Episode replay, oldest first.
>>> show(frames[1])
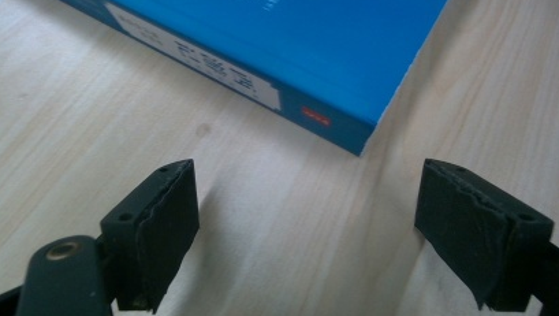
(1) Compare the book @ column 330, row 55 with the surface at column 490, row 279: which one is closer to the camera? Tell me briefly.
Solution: Going with the surface at column 490, row 279.
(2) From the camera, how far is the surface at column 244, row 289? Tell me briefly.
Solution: The depth is 99 millimeters.
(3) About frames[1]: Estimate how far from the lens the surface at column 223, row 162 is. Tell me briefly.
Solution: Looks like 117 millimeters.
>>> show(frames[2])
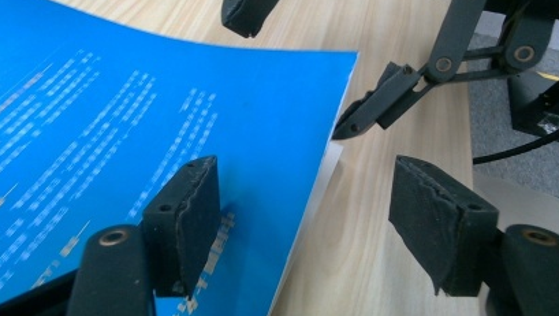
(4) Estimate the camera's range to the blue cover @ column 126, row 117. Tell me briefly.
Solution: I'd estimate 136 millimeters.
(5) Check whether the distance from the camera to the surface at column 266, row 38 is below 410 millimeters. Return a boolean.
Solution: true
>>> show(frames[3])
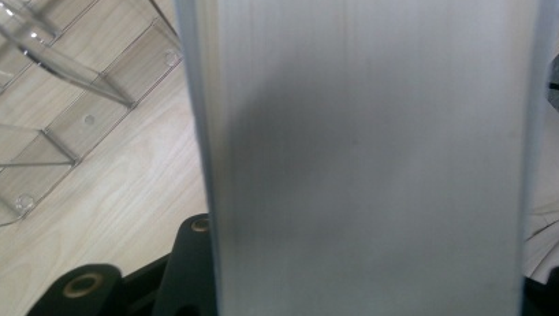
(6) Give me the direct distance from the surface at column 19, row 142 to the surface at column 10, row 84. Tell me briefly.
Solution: My estimate is 57 millimeters.
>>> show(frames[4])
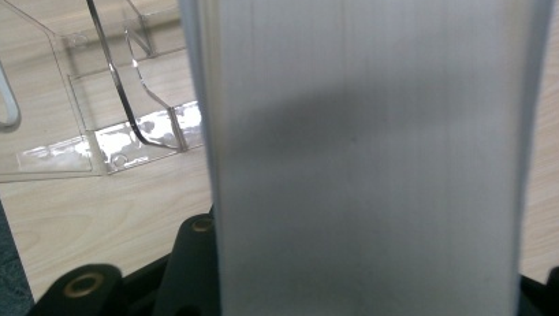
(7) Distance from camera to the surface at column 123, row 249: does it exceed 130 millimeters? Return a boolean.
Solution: true
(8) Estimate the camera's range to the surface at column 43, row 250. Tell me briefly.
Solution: It's 283 millimeters away.
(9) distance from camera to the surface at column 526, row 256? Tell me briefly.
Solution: Approximately 342 millimeters.
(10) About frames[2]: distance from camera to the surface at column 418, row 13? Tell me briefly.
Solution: 249 millimeters, roughly.
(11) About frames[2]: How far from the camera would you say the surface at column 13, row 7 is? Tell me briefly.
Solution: Looks like 166 millimeters.
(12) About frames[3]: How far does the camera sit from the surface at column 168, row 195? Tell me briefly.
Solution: The surface at column 168, row 195 sits about 301 millimeters away.
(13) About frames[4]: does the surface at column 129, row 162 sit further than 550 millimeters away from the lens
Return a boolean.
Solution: false
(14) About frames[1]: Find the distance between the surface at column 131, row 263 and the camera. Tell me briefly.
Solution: It's about 61 millimeters away.
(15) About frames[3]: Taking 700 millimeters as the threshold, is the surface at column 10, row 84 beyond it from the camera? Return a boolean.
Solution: false
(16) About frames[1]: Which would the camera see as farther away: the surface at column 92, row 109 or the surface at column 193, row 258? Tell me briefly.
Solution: The surface at column 92, row 109 is deeper.
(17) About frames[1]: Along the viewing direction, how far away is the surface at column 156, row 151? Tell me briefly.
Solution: Roughly 119 millimeters from the viewpoint.
